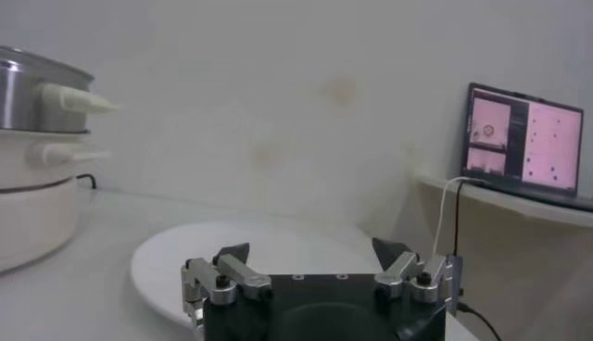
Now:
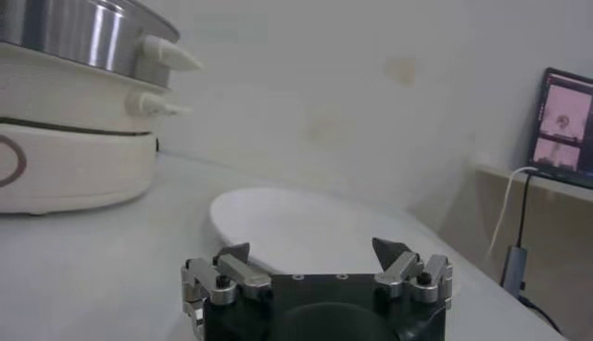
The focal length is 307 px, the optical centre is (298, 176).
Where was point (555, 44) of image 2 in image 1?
[474, 62]
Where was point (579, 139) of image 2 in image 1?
[504, 146]
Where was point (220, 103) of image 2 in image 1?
[158, 134]
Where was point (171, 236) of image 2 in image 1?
[89, 292]
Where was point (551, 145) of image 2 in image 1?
[481, 154]
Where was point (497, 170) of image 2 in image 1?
[433, 182]
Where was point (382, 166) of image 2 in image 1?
[328, 185]
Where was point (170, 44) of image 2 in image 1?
[75, 91]
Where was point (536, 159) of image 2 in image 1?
[469, 168]
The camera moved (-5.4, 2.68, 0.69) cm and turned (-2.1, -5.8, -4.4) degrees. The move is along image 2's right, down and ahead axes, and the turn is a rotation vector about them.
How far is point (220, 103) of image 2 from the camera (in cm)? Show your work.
Same point in image 1: (158, 134)
Lens distortion: small
With the camera's turn undone = (158, 134) rotated by (2.1, 5.8, 4.4) degrees = (197, 115)
Parallax in x = 197 − 220 = -23 px
Pixels from centre = 197 − 298 = -101 px
Depth = (focal length × move right − pixels from centre × move ahead) ÷ parallax = (307 × (-5.4) − (-101) × 0.69) ÷ (-23) = (-1657.8 − (-69.69)) ÷ (-23) = -1588.11 ÷ (-23) = 69.0 cm
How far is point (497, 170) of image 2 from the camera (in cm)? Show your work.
Same point in image 1: (433, 182)
Lens distortion: small
With the camera's turn undone = (433, 182) rotated by (2.1, 5.8, 4.4) degrees = (471, 183)
Parallax in x = 471 − 497 = -26 px
Pixels from centre = 471 − 298 = 173 px
Depth = (focal length × move right − pixels from centre × move ahead) ÷ parallax = (307 × (-5.4) − 173 × 0.69) ÷ (-26) = (-1657.8 − 119.37) ÷ (-26) = -1777.17 ÷ (-26) = 68.4 cm
